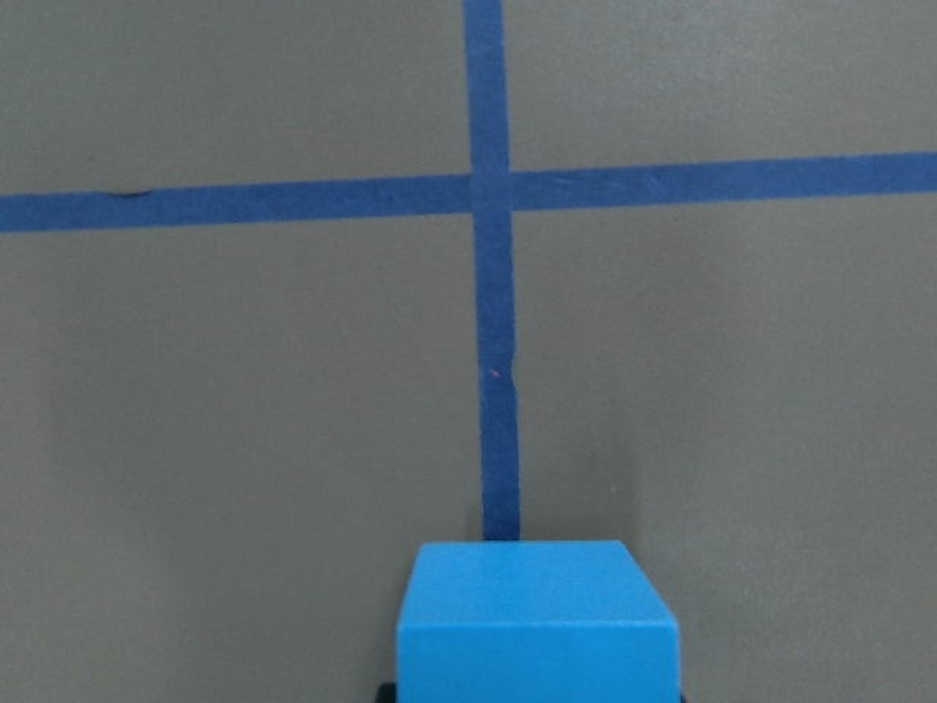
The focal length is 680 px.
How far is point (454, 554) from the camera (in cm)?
15.8
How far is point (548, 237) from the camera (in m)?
0.18
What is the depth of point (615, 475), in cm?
17.7
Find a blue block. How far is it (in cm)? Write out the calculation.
Location: (505, 621)
Opposite edges: (398, 622), (675, 622)
Size in pixels = 675 - 398 = 277 px
Real size ≈ 5.0 cm
Distance = focal length · real size / size in pixels = 680 · 5.0 / 277 = 12.3 cm
